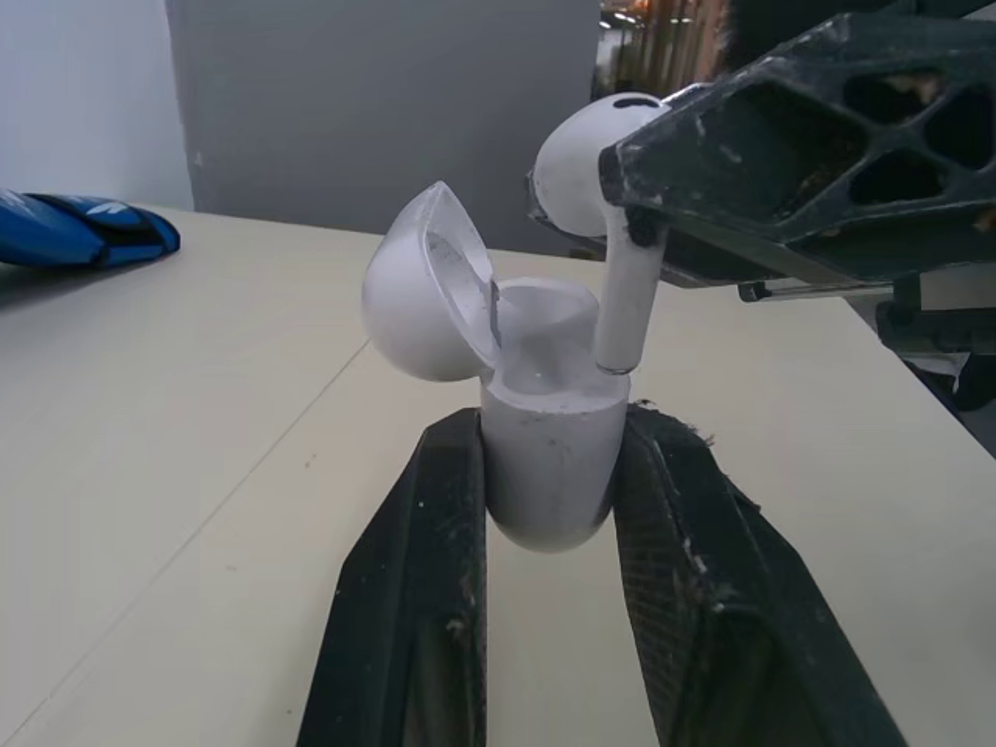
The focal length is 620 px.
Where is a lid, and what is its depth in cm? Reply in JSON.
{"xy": [430, 294], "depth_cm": 7.4}
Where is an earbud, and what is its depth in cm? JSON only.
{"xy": [565, 175], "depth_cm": 7.9}
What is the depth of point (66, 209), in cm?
46.6
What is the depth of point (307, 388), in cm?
35.9
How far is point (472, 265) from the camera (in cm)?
9.0
